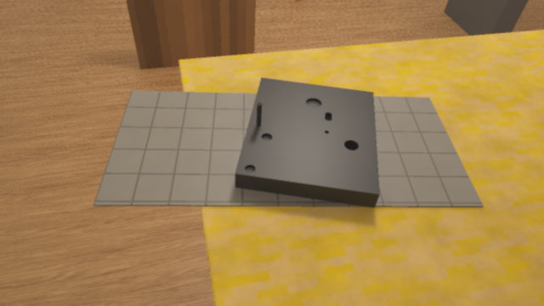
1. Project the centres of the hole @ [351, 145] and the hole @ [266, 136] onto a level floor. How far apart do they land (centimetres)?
12 cm
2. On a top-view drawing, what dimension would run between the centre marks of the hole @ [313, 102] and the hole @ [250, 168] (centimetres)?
17 cm
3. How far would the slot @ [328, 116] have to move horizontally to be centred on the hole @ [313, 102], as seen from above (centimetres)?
4 cm
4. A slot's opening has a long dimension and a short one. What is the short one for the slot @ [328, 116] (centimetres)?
1 cm
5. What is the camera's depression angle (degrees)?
46°
